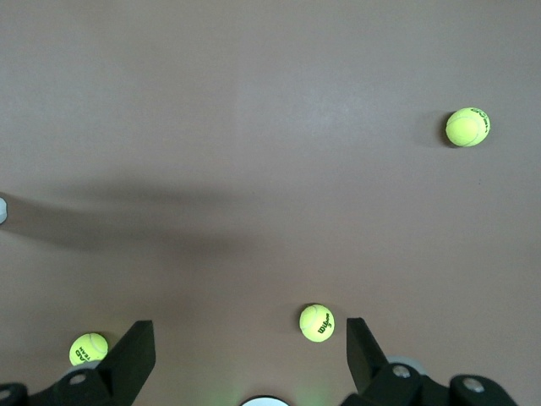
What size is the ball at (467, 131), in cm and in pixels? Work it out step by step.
Physical span: about 6.6 cm
Edges: (467, 107), (467, 146)
Span in the image = 146 - 107 = 39 px
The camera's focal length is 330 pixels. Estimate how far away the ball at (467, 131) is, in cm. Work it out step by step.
Distance from the camera = focal length * physical span / span in the image = 330 * 6.6 / 39 = 55.8 cm
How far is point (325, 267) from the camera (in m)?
0.654
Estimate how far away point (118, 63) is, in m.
0.585
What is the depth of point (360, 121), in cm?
60.1
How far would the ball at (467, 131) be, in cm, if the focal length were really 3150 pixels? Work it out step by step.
Distance from the camera = focal length * physical span / span in the image = 3150 * 6.6 / 39 = 533.1 cm
